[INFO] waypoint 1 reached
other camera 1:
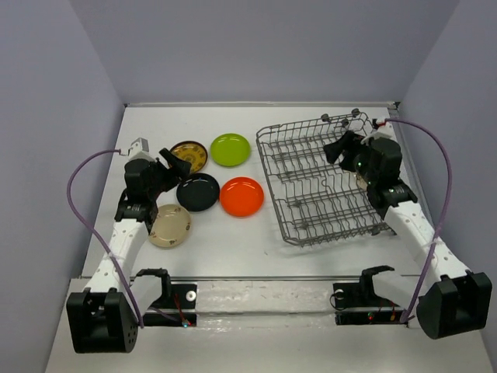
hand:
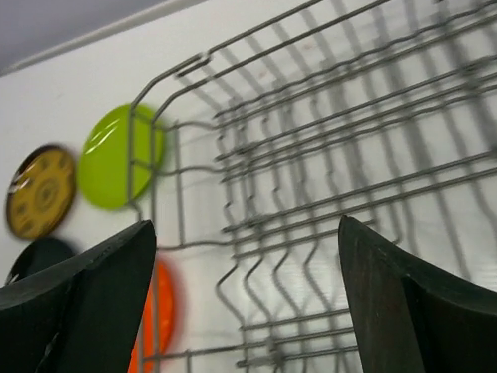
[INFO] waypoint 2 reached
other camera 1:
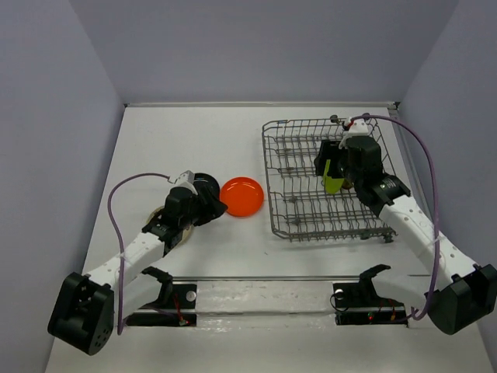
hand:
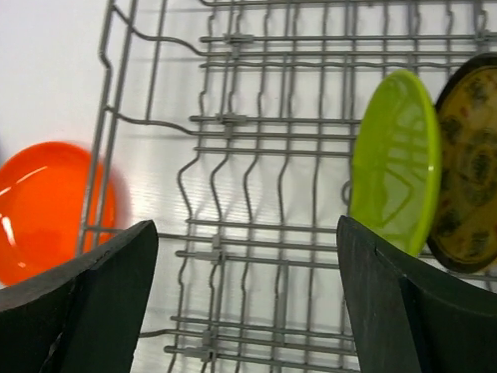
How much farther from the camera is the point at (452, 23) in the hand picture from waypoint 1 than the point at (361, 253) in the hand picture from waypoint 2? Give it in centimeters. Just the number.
24.7
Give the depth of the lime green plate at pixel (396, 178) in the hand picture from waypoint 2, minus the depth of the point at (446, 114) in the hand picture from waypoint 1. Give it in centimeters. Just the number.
-8.2
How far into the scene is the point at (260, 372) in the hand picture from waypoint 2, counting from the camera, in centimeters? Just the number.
33.8
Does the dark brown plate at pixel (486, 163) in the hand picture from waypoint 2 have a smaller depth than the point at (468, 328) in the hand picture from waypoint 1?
No
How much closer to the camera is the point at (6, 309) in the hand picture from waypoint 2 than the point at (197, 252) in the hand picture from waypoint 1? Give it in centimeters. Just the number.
36.8
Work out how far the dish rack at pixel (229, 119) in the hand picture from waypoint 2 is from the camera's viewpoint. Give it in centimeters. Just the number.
37.7
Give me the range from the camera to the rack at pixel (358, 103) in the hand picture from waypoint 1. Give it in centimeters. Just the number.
38.7
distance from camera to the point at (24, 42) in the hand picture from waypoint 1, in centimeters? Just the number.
74.8
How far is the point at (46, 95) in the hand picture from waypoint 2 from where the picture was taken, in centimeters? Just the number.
43.3
